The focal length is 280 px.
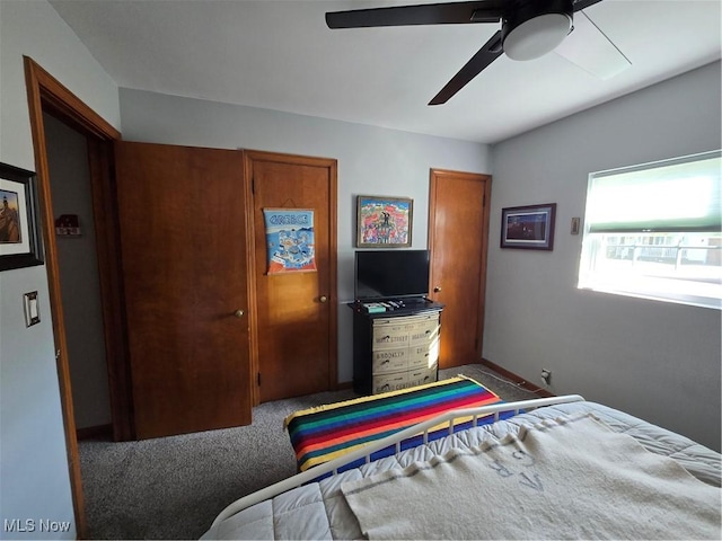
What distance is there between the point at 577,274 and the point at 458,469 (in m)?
2.10

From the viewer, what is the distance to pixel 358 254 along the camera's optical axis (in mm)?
2426

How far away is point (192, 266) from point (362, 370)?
1.59 metres

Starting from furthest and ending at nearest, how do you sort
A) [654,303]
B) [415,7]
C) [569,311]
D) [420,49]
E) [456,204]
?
[456,204], [569,311], [654,303], [420,49], [415,7]

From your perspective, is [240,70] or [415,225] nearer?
[240,70]

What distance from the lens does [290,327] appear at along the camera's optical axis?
247 centimetres

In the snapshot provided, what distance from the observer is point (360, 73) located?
174cm

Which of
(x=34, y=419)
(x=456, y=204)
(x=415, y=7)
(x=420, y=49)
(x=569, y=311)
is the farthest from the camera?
(x=456, y=204)

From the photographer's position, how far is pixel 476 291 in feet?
10.4

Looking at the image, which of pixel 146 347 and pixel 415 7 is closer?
pixel 415 7

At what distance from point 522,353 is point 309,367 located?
82.2 inches

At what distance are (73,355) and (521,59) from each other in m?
3.10

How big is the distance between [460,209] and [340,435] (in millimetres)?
2492

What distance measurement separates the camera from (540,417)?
1.24 metres

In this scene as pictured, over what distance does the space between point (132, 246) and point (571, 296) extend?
3.33m

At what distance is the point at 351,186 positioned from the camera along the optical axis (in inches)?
99.7

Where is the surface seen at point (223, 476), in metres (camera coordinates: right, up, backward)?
(-0.83, -1.25, -1.68)

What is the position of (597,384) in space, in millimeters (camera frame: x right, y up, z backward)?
(1838, -890, -2158)

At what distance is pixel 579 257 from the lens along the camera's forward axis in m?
2.27

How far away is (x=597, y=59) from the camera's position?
1.21 m

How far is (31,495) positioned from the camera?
1.04 meters

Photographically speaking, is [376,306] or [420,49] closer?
[420,49]

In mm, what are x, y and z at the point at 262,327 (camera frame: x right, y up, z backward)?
(-845, -488, -2377)
